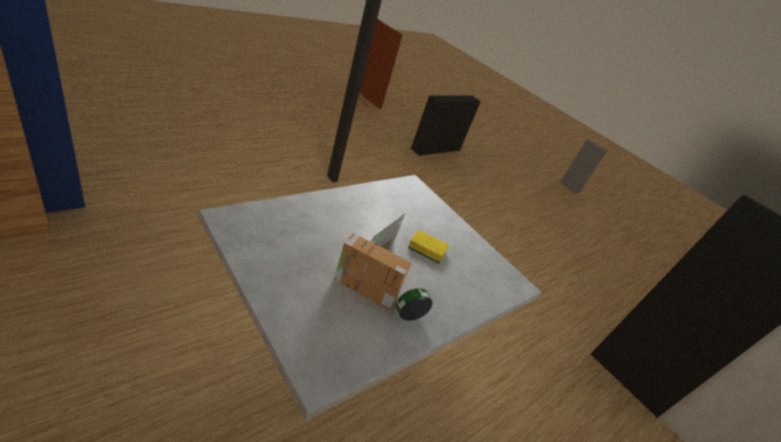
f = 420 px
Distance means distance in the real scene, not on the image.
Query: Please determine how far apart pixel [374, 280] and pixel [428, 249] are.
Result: Approximately 26 cm
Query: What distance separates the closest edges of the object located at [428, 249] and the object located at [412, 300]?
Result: Approximately 19 cm
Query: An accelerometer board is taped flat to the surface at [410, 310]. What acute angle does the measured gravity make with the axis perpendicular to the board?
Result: Approximately 90°
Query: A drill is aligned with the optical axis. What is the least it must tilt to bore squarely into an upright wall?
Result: Approximately 36°
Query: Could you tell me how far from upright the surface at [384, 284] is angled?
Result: Approximately 0°
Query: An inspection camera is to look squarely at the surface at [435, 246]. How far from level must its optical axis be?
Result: Approximately 89°
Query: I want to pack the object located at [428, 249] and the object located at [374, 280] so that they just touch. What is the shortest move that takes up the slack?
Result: Approximately 20 cm
